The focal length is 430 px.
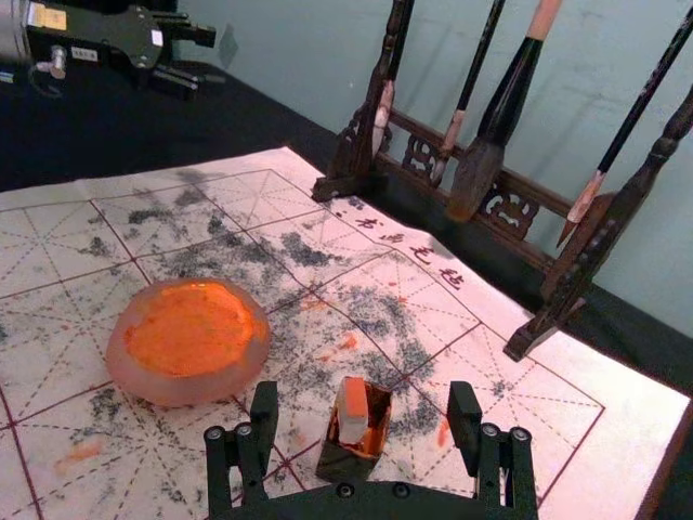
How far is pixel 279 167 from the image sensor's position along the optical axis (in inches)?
20.04

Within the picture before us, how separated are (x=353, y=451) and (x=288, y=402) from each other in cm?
6.9

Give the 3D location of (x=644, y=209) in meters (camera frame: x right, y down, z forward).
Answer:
(0.271, -0.045, 0.380)

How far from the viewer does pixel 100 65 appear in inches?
13.86

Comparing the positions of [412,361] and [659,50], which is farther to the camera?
[659,50]

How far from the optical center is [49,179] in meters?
0.394

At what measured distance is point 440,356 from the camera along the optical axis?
303mm

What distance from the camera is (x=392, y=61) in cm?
38.4

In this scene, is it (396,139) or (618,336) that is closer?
(618,336)

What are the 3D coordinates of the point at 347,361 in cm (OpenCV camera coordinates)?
(0.2, 6.7, 28.2)

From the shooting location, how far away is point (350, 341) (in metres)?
0.296

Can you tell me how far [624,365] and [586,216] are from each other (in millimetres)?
125

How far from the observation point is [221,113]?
62.1 centimetres

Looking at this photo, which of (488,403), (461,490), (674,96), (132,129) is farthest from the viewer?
(132,129)

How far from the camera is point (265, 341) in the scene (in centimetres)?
26.8

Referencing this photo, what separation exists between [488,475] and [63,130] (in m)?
0.545

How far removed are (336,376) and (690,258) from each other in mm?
327
